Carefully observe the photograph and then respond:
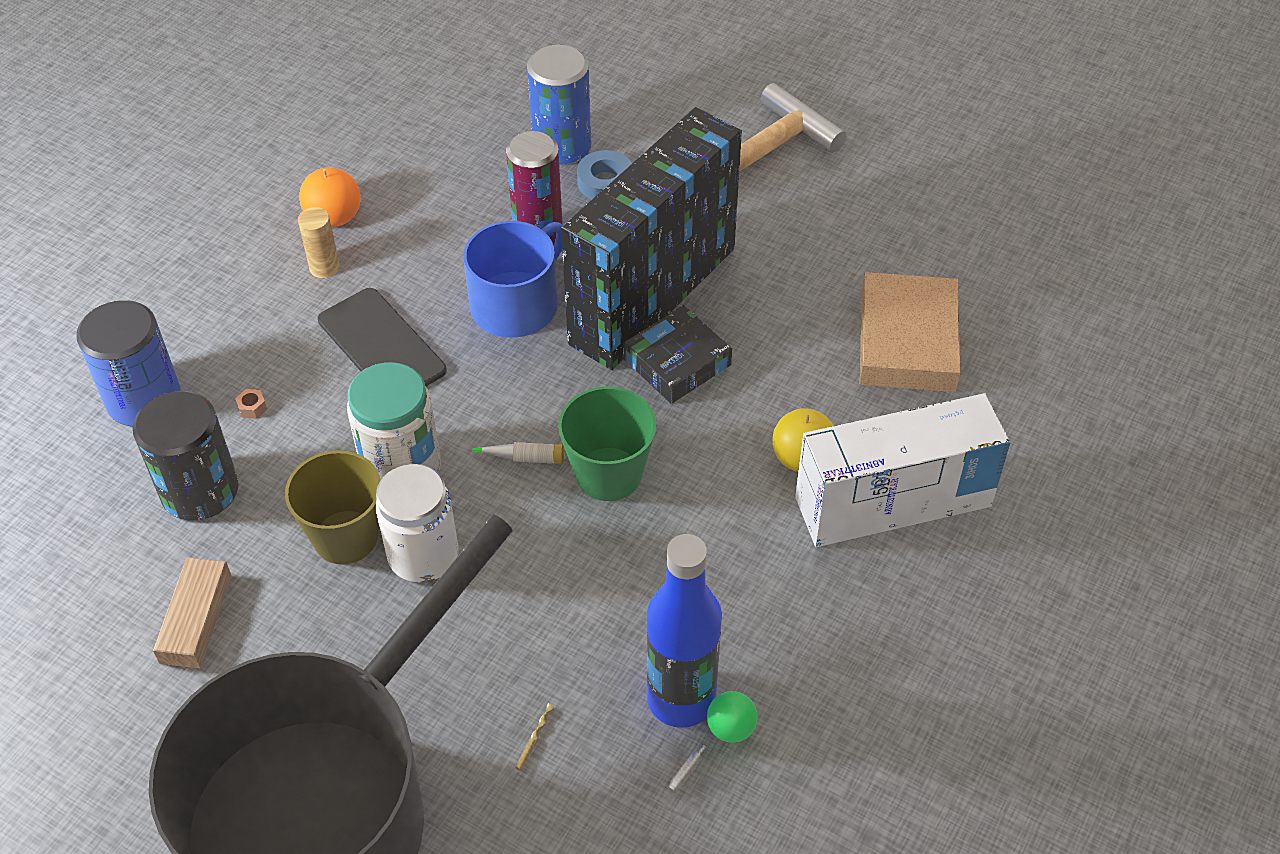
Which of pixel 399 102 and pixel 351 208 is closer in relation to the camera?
pixel 351 208

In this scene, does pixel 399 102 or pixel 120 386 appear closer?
pixel 120 386

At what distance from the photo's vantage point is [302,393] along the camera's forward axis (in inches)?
63.39

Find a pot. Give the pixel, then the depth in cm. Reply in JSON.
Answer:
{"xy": [303, 746], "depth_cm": 137.1}

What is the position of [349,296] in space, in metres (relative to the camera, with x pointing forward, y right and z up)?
(1.689, -0.304, 0.136)

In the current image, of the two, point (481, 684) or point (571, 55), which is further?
point (571, 55)

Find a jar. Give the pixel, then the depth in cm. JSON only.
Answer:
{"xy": [393, 418], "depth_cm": 144.0}

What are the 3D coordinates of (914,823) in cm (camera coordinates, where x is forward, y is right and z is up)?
(133.1, 22.6, -32.7)

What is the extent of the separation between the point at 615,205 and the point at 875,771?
572 millimetres

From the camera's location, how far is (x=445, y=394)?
1609mm

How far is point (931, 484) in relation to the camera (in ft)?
4.802

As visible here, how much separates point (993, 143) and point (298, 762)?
3.370 feet

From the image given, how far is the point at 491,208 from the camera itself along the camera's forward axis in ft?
5.798

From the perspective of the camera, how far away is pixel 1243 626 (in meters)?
1.444

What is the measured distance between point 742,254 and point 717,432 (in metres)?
0.241

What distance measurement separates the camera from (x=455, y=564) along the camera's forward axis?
4.354ft

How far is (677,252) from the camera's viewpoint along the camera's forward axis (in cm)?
161.3

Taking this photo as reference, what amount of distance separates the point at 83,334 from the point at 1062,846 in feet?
3.233

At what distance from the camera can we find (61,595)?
1467 millimetres
